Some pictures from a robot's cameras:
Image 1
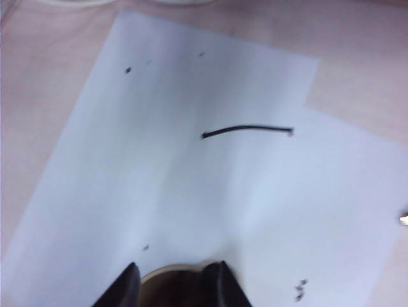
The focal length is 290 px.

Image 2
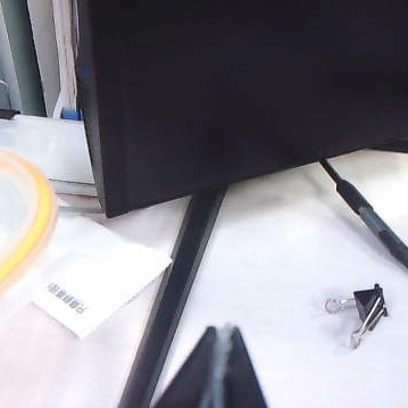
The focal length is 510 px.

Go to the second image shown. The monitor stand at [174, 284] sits 0.233 m from the gripper's fingertips.
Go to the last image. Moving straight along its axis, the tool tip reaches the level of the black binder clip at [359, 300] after 0.153 m.
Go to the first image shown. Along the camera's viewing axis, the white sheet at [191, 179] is 0.257 m out.
